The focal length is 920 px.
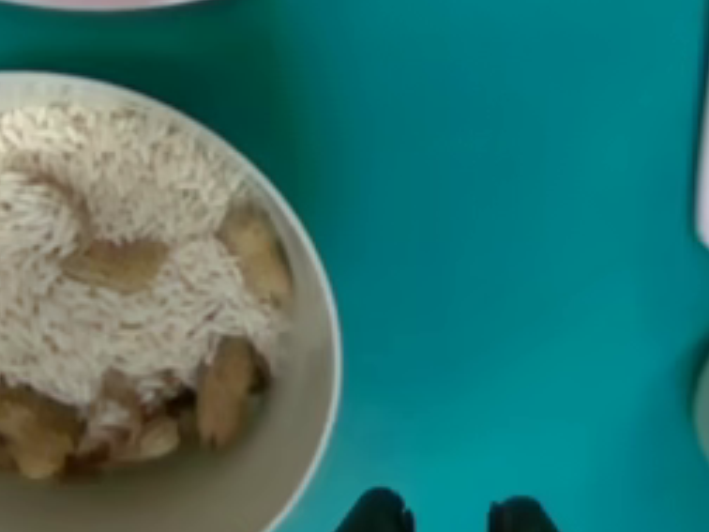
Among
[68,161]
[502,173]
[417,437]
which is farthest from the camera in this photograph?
[417,437]

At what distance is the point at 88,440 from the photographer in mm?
232

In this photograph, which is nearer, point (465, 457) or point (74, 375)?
point (74, 375)

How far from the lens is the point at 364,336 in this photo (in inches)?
9.66

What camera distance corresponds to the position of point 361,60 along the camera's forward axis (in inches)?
8.77

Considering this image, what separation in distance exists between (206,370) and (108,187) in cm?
4.9

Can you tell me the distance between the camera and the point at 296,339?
0.724ft

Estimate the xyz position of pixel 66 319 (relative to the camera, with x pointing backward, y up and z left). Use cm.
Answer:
(-21.6, -1.2, 6.5)

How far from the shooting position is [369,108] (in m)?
0.23

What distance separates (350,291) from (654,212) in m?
0.08

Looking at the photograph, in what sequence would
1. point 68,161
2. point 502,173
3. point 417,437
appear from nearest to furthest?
point 68,161
point 502,173
point 417,437

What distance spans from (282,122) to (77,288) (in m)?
0.06

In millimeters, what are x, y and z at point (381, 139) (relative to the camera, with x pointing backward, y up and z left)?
(-229, 32, -7)

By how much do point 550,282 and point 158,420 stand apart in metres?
0.10

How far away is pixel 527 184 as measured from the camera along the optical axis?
0.768 ft

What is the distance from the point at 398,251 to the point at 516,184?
0.116 ft

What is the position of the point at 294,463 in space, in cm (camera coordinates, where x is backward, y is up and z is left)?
(-20.9, -4.4, 1.3)

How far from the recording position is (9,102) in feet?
0.65

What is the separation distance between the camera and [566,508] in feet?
0.87

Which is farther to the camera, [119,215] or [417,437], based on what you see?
[417,437]

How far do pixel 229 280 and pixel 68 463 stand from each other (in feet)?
0.20

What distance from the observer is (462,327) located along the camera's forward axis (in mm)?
246

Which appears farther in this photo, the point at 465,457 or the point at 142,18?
the point at 465,457
